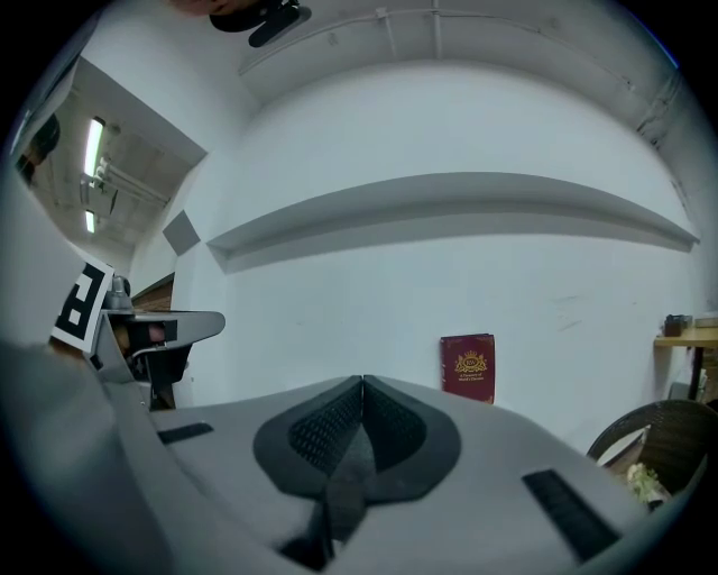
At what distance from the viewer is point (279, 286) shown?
27.83 inches

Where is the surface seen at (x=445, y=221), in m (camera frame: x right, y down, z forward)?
(0.302, -0.244, 0.537)

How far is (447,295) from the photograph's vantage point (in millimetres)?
511

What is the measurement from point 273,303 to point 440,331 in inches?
26.66

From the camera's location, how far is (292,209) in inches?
22.77

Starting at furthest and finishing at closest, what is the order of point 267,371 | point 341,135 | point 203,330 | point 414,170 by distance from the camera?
point 267,371
point 341,135
point 414,170
point 203,330

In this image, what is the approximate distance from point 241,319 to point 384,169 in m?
0.912

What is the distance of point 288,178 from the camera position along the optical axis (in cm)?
58.3

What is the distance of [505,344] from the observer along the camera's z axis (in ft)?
1.423

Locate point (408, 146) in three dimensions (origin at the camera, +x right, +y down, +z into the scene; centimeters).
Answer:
(16.4, -48.7, 45.9)

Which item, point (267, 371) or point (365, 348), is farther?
point (267, 371)

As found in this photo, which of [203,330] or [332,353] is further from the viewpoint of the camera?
[332,353]

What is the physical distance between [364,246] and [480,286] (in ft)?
1.395

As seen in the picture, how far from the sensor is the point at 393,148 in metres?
0.473

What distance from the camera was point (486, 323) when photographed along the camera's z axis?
0.463m

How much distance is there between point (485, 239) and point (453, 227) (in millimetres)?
117

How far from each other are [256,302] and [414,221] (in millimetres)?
775

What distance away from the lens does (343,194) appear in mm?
523

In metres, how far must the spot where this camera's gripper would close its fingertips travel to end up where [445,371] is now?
0.477

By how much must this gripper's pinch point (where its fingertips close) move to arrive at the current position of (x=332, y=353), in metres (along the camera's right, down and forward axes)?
(-0.094, 0.174, 0.491)

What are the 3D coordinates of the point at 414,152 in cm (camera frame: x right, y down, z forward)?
(17.7, -45.4, 45.0)

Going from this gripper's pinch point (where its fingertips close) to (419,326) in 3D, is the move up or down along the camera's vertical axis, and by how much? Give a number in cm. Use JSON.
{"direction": "down", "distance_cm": 6.0}

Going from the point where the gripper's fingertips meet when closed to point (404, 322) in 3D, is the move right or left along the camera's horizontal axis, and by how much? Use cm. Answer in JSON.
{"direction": "right", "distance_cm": 15.2}

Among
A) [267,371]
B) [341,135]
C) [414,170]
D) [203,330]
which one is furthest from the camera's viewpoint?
[267,371]

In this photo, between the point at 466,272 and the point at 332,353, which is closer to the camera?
the point at 466,272

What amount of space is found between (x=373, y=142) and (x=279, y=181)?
400mm

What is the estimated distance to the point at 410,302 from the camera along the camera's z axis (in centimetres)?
54.4
